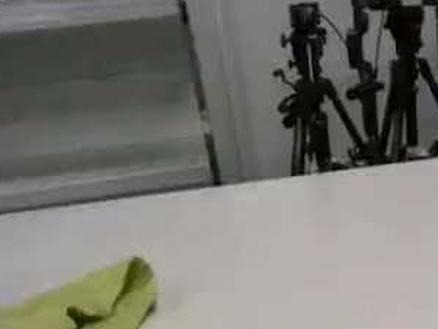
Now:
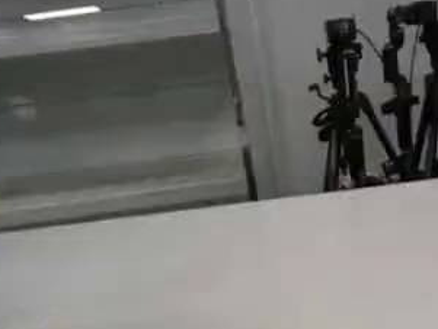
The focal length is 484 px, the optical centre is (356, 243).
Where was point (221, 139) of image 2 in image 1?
[183, 126]
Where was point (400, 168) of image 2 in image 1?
[367, 154]
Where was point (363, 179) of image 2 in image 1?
[328, 165]
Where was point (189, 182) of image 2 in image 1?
[152, 170]
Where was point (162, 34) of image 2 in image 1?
[119, 16]
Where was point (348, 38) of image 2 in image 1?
[312, 23]
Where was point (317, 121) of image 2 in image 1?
[282, 107]
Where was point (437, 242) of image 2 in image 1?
[398, 225]
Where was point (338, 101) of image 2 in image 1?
[302, 87]
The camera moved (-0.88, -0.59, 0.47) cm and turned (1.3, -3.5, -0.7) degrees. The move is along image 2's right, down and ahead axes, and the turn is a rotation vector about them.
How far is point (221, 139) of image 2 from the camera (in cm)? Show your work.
Match in image 1: (183, 126)
Lens distortion: small
Without the rotation = (183, 126) rotated by (-1.3, 3.5, 0.7) degrees = (218, 138)
Parallax in x = 218 - 221 = -3 px, too small to triangulate
Estimated depth: about 146.2 cm
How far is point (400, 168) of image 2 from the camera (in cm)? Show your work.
Match in image 1: (367, 154)
Lens distortion: small
Without the rotation = (367, 154) rotated by (-1.3, 3.5, 0.7) degrees = (398, 165)
Parallax in y = 165 - 168 = -3 px, too small to triangulate
Estimated depth: about 128.4 cm
